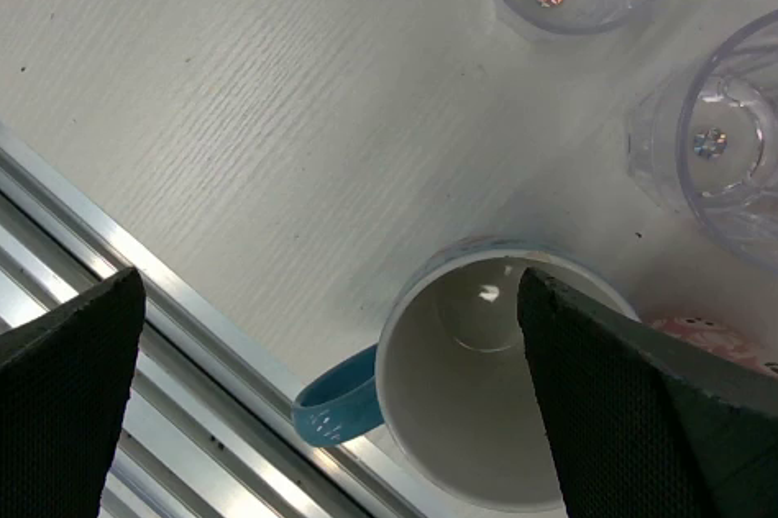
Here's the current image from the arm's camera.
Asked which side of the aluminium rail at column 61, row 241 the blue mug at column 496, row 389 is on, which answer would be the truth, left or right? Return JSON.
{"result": "right"}

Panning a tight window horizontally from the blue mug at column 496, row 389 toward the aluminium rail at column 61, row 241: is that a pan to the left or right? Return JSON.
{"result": "left"}

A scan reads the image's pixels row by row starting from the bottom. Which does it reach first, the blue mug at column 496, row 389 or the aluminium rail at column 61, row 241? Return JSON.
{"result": "the blue mug"}

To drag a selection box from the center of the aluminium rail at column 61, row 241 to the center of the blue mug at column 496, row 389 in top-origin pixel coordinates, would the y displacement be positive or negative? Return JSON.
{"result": "positive"}

